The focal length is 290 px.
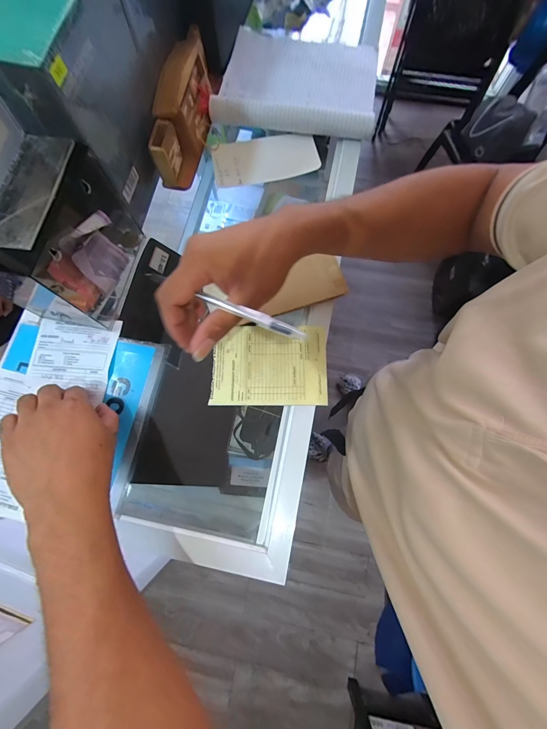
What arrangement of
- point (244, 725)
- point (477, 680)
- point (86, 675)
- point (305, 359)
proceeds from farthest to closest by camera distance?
point (244, 725) → point (305, 359) → point (86, 675) → point (477, 680)

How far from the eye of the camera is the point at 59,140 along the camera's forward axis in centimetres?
29.0

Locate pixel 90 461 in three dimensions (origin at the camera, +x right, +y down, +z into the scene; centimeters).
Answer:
(-16.2, 8.6, 25.9)

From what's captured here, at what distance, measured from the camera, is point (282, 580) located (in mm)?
313

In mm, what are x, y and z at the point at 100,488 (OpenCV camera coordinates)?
(-150, 108, 254)

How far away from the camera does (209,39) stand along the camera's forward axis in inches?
17.23

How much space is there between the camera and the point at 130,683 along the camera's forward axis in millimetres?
186

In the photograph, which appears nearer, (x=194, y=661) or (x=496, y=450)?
(x=496, y=450)

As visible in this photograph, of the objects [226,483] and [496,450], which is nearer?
[496,450]

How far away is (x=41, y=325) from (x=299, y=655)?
1474mm

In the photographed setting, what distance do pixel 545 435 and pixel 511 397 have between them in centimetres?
3.0

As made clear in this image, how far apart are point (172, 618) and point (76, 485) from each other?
1.340 metres

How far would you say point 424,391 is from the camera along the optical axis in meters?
0.274

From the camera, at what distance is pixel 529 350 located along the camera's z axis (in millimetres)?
187

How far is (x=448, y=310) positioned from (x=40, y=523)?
1558 millimetres

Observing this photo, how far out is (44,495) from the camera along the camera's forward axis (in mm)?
233

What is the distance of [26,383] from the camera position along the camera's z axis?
366mm

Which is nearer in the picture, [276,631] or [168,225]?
[168,225]

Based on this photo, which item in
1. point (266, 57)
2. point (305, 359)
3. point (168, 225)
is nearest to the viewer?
point (305, 359)

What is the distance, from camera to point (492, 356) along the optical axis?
0.694ft

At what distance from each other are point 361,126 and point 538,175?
289mm

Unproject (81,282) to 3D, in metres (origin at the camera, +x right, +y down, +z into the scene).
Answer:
(-0.228, -0.097, 0.346)

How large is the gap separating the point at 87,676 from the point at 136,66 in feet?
1.887
